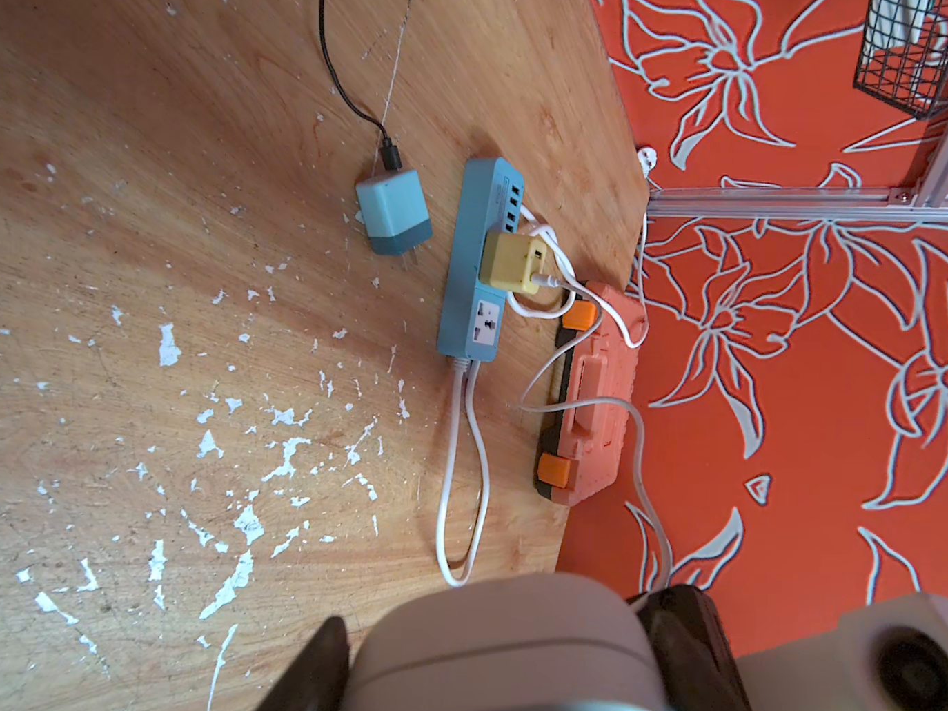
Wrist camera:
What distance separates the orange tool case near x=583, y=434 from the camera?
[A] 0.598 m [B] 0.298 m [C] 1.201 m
[A]
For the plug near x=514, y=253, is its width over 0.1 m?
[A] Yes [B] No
[B]
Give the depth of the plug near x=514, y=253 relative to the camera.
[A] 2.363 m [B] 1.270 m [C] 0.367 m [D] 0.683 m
[C]
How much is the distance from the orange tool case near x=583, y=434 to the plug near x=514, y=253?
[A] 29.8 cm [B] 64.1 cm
[A]
